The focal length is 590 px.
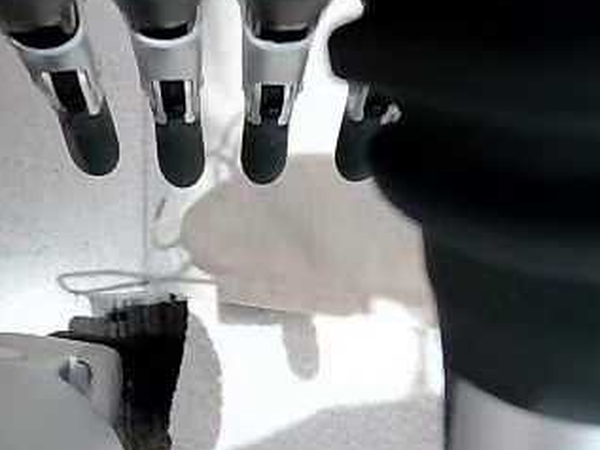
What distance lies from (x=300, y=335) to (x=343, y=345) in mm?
22

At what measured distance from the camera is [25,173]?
1.606 feet

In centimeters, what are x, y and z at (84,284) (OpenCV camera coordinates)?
(-18.6, 5.0, 49.1)

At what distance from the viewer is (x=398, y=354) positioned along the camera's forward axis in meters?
0.270

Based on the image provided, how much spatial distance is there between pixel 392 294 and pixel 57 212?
331 millimetres

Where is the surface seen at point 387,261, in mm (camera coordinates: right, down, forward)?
(39, 18, 284)

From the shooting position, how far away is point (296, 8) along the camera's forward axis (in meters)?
0.142

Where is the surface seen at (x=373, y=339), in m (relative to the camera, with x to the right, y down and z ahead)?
(0.034, 0.053, 0.276)

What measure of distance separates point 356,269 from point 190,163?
0.372 feet

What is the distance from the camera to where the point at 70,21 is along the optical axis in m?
0.135

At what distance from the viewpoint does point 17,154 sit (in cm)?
49.1

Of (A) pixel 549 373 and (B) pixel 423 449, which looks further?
(B) pixel 423 449

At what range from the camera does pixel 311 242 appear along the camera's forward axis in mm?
301

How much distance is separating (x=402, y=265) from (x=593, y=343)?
0.662 ft

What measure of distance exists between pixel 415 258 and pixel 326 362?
6.2cm

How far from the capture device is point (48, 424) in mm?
193

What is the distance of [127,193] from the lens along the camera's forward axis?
0.515 metres

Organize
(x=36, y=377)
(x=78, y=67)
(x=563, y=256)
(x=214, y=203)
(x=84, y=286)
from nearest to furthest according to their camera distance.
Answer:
(x=563, y=256)
(x=78, y=67)
(x=36, y=377)
(x=214, y=203)
(x=84, y=286)

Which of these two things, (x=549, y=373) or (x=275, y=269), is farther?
(x=275, y=269)

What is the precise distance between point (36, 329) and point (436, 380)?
0.352 m

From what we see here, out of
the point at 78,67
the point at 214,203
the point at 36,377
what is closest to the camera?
the point at 78,67

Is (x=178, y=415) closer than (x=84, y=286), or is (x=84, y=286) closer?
(x=178, y=415)

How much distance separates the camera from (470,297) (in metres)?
0.086
